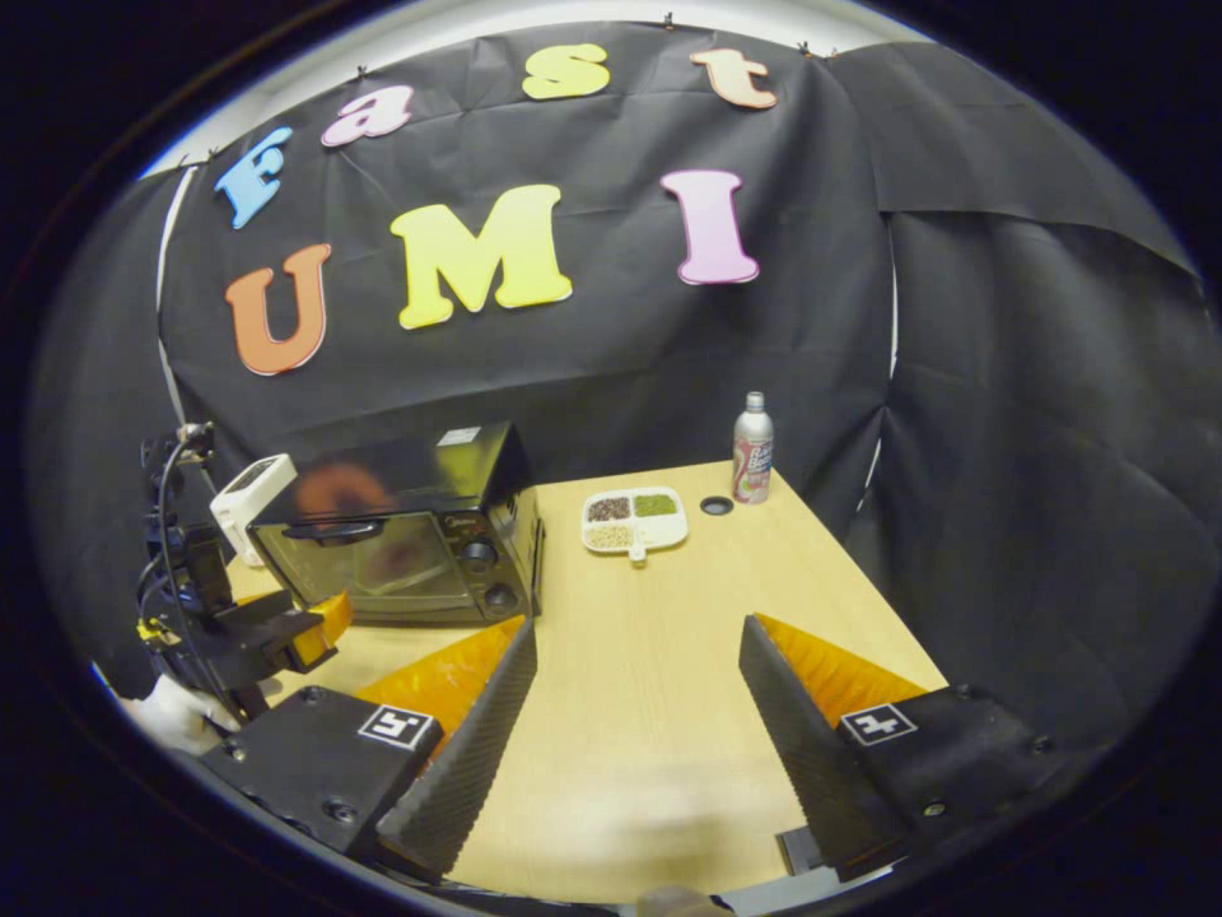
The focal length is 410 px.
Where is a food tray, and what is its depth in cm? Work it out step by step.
Pixel: (653, 530)
Edge pixels: (580, 531), (686, 519)
Apparent size = sqrt((686 - 580)**2 + (531 - 519)**2) = 107 px
Actual size ~ 16.1 cm
Depth = focal length * actual size / apparent size = 410 * 16.1 / 107 = 61.7 cm
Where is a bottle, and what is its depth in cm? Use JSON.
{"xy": [755, 428], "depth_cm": 60.0}
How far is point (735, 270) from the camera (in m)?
0.68
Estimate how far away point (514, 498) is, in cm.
46.4
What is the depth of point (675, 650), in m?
0.40
